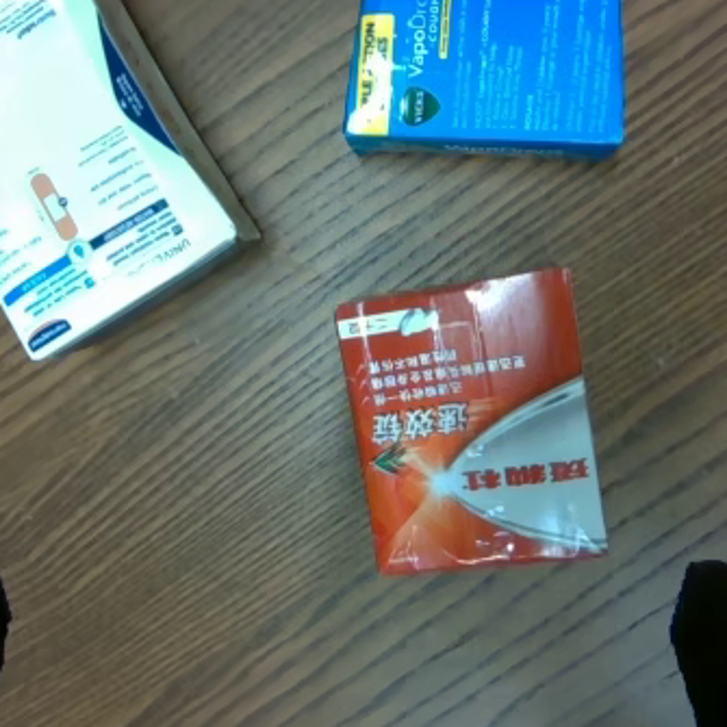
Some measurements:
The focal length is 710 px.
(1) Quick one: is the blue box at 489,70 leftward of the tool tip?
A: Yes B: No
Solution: B
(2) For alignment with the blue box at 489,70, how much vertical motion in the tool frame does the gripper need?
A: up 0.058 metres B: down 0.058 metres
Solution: A
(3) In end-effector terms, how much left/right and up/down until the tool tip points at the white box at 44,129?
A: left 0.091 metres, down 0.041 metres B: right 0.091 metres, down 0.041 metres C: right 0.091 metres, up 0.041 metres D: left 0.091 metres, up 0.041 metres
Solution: D
